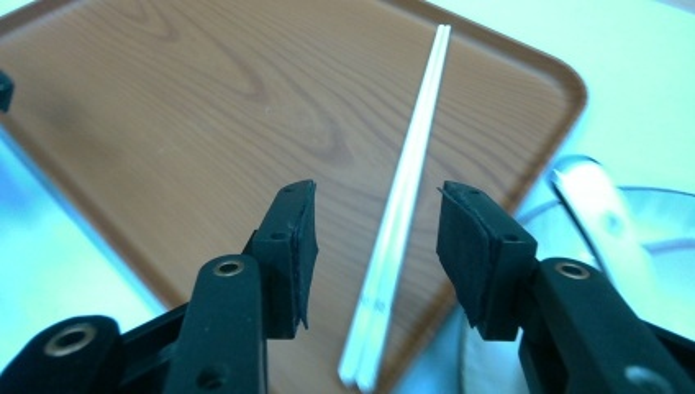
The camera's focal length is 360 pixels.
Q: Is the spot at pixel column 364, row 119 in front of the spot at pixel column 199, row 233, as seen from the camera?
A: no
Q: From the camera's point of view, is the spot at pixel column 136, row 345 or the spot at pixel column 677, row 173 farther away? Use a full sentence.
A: In terms of distance to the camera, between the spot at pixel column 677, row 173 and the spot at pixel column 136, row 345 the larger belongs to the spot at pixel column 677, row 173.
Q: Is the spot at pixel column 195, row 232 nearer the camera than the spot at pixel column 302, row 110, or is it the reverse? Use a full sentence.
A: Of the two, the spot at pixel column 195, row 232 and the spot at pixel column 302, row 110, the one nearest the camera is the spot at pixel column 195, row 232.
